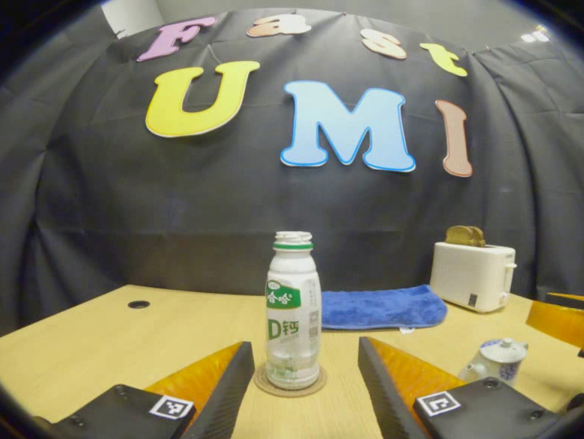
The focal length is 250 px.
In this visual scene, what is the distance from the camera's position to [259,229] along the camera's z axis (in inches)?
24.14

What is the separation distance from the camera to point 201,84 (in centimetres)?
62.8

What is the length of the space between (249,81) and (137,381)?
2.789 ft

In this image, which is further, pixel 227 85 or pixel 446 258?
pixel 227 85

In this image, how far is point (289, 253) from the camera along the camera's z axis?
0.785 feet

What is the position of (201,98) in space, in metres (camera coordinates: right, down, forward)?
(-0.282, -0.433, 0.624)

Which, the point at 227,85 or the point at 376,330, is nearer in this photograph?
the point at 376,330

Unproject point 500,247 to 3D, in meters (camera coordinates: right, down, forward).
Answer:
(0.573, 0.071, 0.474)

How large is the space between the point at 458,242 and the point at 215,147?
724 mm

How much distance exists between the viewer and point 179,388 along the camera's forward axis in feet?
0.243

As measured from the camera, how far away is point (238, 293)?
2.006 feet

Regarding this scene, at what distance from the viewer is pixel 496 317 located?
358 millimetres

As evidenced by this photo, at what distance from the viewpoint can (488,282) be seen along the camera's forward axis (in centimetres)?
40.2

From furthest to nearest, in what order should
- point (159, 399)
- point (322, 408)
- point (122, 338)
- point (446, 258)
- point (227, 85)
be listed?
point (227, 85) → point (446, 258) → point (122, 338) → point (322, 408) → point (159, 399)

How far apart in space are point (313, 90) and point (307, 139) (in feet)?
0.663

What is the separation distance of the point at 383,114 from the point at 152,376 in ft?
2.876

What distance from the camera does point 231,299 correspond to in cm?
59.3

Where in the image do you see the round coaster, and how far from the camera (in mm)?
[292,391], 214 mm

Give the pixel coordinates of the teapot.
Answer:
(498, 359)
